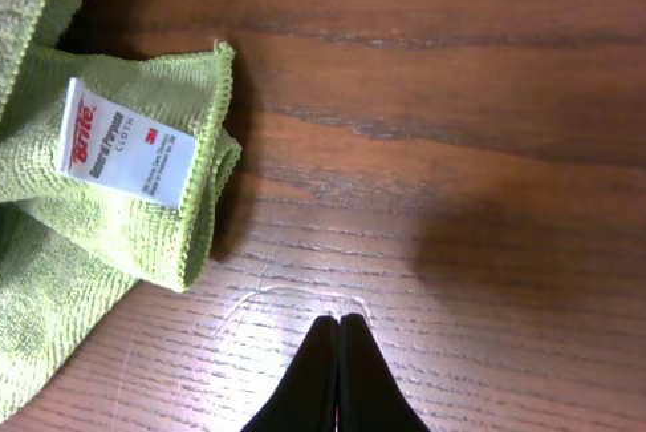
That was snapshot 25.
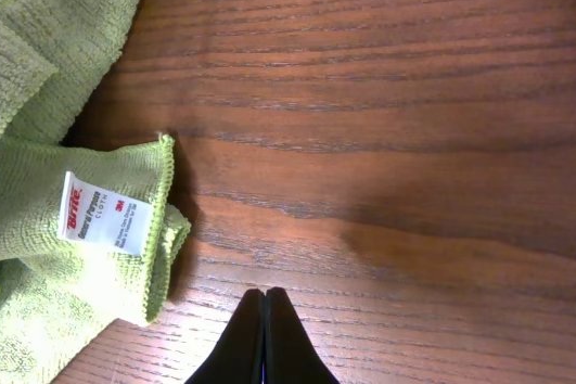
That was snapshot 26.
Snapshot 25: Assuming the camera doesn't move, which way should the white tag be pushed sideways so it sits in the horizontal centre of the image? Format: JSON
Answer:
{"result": "right"}
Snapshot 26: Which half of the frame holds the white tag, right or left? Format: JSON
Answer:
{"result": "left"}
